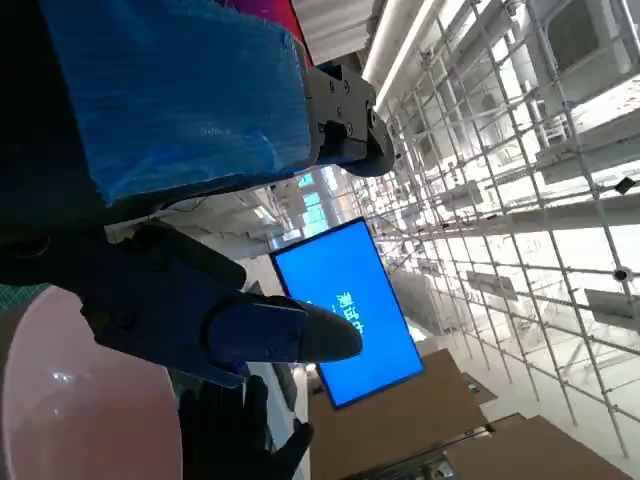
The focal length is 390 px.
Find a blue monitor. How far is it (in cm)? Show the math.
Position in the image: (332, 270)
Edges: (316, 236), (381, 389)
Apparent size = √((381 − 316)² + (389 − 236)²) = 166 px
True size ≈ 55.4 cm
Depth = focal length × true size ÷ apparent size = 390 × 55.4 ÷ 166 = 130.2 cm
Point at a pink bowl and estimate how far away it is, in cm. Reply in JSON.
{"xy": [90, 409], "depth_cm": 33.2}
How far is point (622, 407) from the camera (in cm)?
298.2
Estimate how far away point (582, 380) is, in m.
3.38
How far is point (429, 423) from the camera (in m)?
3.30
